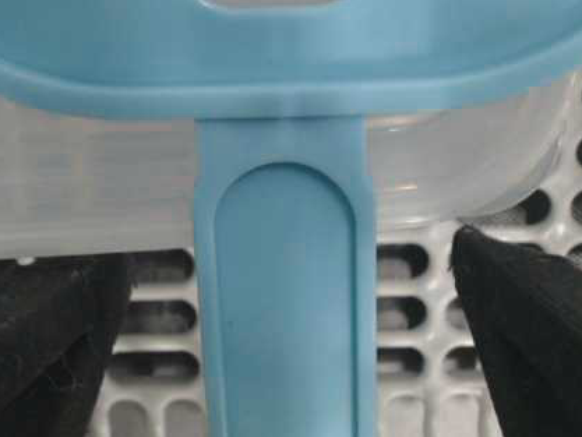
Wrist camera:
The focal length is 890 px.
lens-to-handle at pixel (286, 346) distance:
0.133 meters
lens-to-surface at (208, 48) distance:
0.119 meters
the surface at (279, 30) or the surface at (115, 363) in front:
the surface at (279, 30)
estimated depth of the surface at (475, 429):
0.235 meters
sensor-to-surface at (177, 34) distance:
0.119 meters
